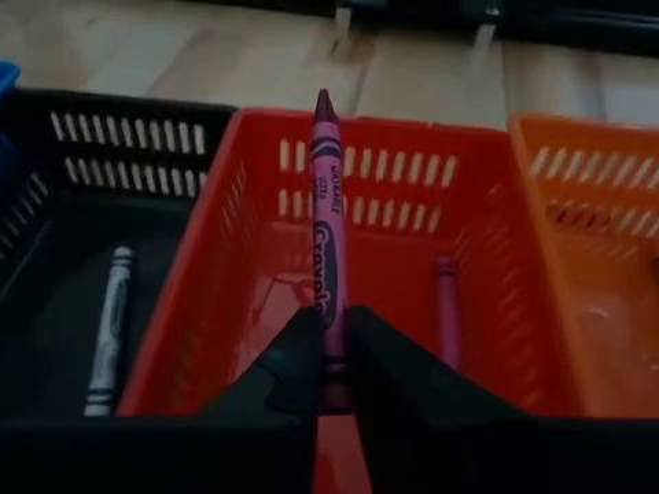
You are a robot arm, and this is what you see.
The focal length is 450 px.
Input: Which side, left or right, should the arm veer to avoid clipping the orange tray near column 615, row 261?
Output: Left
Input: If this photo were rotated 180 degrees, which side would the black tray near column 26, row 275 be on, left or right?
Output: Right
